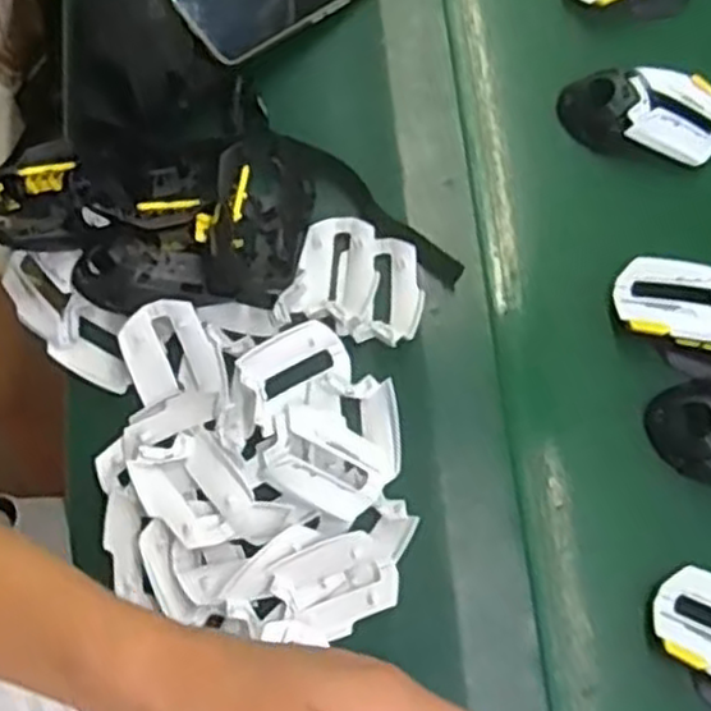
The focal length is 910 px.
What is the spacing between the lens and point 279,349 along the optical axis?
61.1 cm

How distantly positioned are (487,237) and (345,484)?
8.36 inches

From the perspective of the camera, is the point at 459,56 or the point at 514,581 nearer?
the point at 514,581

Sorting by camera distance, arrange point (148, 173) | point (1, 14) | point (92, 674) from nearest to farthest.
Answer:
point (92, 674), point (148, 173), point (1, 14)

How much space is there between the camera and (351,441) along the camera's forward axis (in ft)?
1.96

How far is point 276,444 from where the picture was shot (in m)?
0.60

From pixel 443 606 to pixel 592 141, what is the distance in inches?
14.00

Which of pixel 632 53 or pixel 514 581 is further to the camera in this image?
pixel 632 53

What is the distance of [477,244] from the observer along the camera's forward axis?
660 millimetres

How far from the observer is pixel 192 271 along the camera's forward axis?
0.61m

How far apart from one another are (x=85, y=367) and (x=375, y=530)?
230 millimetres

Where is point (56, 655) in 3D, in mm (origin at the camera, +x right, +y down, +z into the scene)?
(-102, 102, 308)

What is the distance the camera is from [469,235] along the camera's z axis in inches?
26.01

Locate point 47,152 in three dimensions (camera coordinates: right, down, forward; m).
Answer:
(-0.216, -0.143, 0.629)

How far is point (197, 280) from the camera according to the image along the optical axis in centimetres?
60.8

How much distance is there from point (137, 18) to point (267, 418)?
0.941 ft

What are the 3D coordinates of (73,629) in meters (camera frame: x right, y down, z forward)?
(-0.097, 0.094, 0.310)

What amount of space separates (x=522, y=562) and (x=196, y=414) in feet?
0.78

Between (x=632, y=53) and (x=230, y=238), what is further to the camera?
(x=632, y=53)

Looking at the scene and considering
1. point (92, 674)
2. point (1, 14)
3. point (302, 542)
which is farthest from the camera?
point (1, 14)

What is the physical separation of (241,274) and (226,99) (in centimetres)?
14.2

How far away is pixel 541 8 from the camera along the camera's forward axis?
718mm

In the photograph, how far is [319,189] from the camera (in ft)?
2.15
